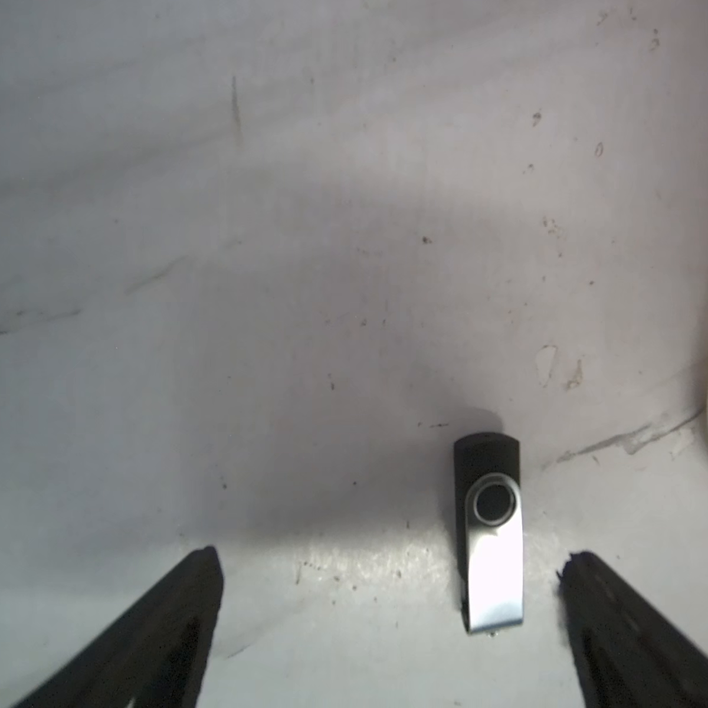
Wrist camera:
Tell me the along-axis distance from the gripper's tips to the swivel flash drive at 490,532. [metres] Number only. 0.017
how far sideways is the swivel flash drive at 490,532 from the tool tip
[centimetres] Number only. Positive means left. -2.6
